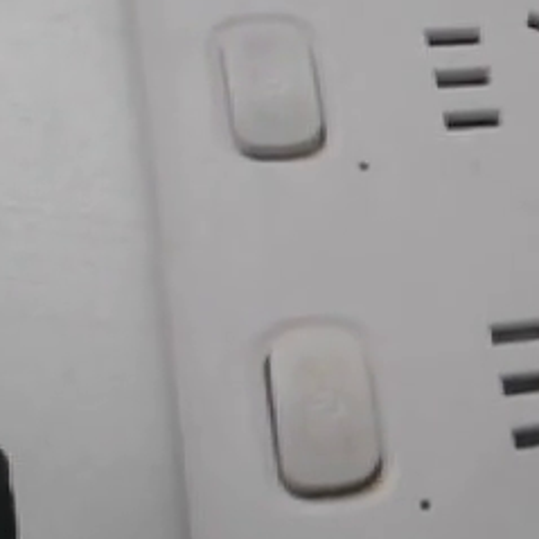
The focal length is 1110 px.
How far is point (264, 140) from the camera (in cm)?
13.1
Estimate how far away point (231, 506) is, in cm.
11.5
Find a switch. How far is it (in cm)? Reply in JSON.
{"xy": [319, 386], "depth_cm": 11.9}
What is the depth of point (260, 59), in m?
0.135
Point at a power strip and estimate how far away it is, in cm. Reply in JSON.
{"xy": [486, 458], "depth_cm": 12.0}
